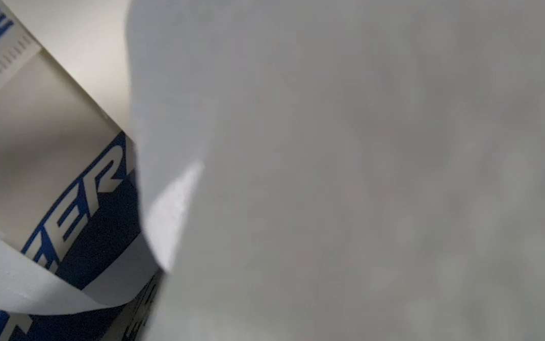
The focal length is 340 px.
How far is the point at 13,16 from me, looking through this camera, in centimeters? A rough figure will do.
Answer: around 9 cm
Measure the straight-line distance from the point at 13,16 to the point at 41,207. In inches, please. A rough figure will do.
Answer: around 3 in
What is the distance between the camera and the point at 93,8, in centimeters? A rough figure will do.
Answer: around 11 cm
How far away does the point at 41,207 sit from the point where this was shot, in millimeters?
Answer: around 125 mm
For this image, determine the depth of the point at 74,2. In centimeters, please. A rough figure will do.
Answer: around 10 cm
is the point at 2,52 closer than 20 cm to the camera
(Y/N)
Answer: Y
